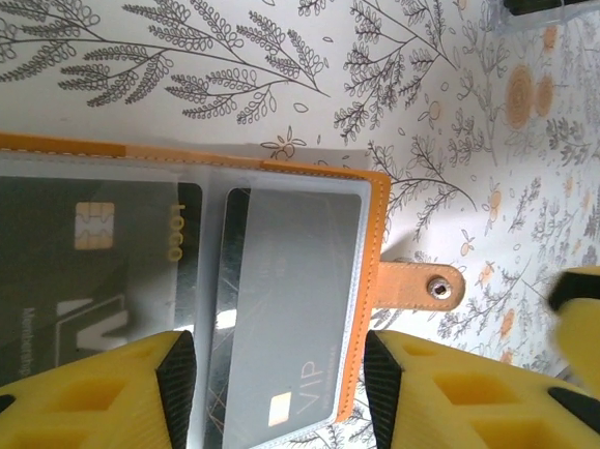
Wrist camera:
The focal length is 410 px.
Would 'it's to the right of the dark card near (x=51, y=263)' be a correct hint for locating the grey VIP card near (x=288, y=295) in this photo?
yes
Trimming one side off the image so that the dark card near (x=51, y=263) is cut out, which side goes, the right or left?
left
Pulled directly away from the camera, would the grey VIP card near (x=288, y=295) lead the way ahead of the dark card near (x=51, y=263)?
yes
